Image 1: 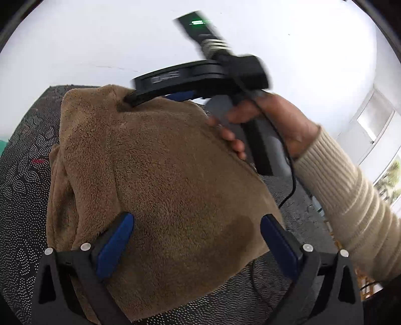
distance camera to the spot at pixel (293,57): 18.2 inches
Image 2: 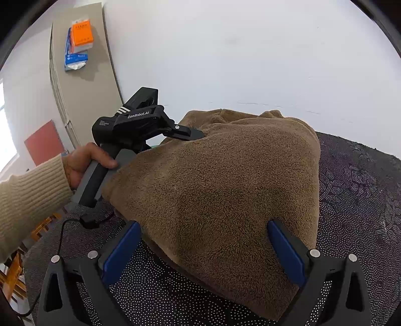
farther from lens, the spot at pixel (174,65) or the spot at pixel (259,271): the spot at pixel (174,65)
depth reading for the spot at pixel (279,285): 3.0 inches
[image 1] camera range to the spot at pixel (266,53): 17.0 inches
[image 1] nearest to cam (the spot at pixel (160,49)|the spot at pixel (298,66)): the spot at pixel (160,49)
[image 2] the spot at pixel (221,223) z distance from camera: 4.3 inches
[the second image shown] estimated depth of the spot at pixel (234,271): 3.6 inches
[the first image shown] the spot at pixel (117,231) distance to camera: 3.1 inches
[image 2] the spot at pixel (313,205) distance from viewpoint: 3.8 inches
